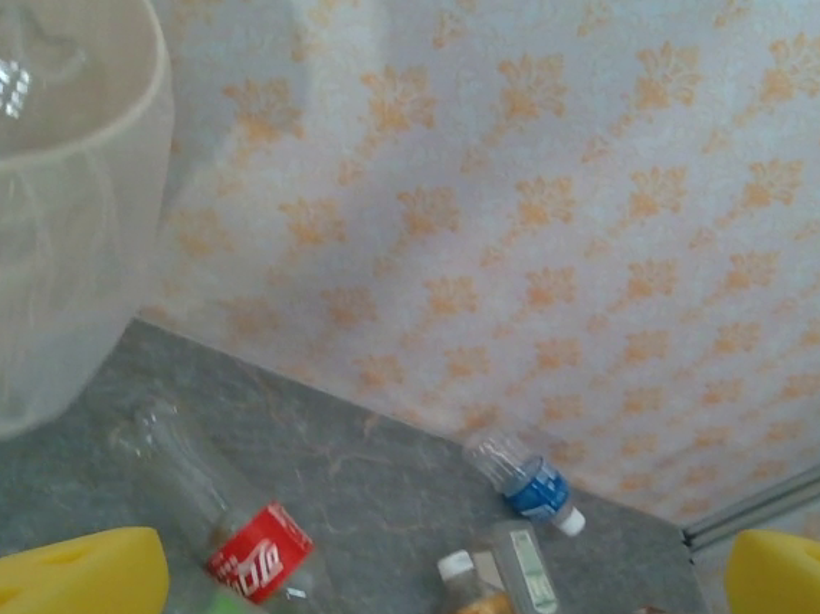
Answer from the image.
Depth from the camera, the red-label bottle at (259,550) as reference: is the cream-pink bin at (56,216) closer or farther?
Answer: Closer
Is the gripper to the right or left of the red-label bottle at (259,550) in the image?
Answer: Right
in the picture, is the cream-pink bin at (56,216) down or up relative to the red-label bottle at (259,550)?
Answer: Up
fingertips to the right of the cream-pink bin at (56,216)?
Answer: Yes
